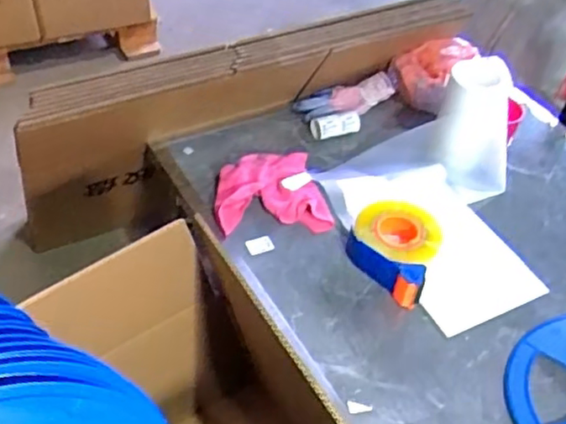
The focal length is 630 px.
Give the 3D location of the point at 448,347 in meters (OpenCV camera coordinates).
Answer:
(0.234, 0.192, 0.894)

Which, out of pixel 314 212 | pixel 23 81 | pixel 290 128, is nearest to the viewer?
pixel 314 212

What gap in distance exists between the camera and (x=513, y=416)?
0.816 meters

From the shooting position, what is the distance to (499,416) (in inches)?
32.25

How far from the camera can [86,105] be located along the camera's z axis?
0.964 meters

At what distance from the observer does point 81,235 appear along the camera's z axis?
4.614 ft

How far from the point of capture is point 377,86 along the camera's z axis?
1227 millimetres

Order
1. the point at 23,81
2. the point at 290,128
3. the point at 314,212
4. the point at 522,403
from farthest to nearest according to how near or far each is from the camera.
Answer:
1. the point at 23,81
2. the point at 290,128
3. the point at 314,212
4. the point at 522,403

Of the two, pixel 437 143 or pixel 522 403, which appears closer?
pixel 522 403

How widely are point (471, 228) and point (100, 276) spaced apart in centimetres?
61.4

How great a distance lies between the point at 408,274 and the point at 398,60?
0.500m

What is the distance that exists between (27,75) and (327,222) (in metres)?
1.307

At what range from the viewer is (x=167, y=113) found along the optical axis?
42.97 inches

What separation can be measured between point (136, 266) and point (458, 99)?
63.1 centimetres

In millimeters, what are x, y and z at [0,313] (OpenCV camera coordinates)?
(-167, 60, 376)

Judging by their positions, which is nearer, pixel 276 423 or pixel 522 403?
pixel 522 403

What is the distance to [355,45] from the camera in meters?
1.146

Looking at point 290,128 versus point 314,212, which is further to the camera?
point 290,128

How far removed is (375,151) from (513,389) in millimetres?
471

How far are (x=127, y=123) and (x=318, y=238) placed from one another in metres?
0.380

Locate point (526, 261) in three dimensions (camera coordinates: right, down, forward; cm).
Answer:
(39.4, 8.0, 101.9)

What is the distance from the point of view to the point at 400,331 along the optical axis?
915 mm

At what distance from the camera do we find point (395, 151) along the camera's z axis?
1.132 metres
